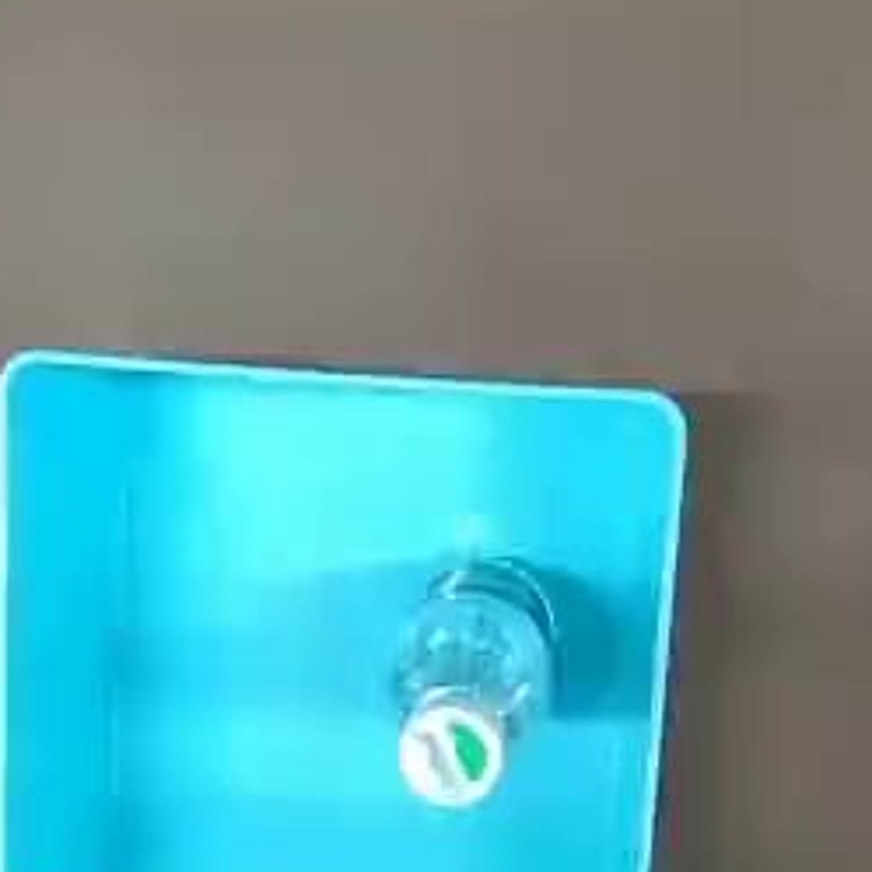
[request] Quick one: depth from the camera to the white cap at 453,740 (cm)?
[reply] Around 42.4 centimeters.
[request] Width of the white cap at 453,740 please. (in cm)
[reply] About 3.2 centimeters, judging by the image.
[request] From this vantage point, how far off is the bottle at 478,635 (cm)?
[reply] Around 53.1 centimeters.
